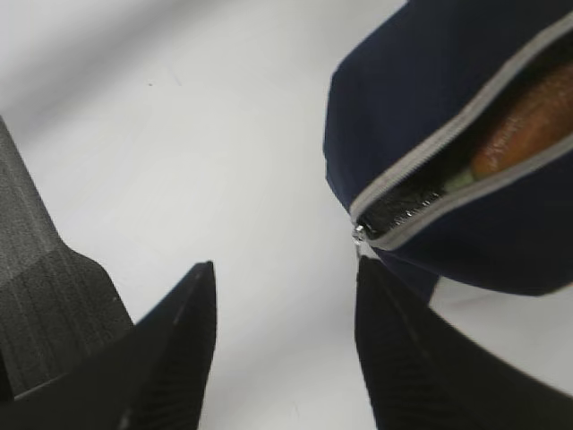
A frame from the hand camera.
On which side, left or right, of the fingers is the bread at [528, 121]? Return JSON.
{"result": "right"}
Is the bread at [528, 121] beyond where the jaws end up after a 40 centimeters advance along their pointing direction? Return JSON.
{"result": false}
